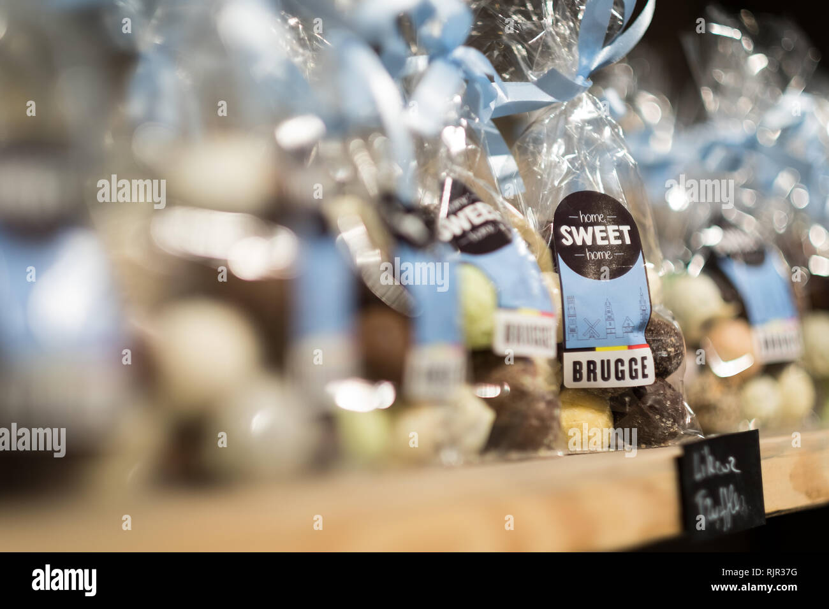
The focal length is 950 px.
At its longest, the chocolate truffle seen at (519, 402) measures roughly 3.9 centimetres.
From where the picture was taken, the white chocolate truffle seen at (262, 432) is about 26.6 centimetres away.
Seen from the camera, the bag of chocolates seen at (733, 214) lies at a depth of 50.4 centimetres.
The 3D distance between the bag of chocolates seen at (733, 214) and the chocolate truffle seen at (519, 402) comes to 23.0 centimetres.
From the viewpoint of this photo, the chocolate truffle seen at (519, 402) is 33.4 centimetres away.
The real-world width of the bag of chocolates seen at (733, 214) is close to 9.2 centimetres.
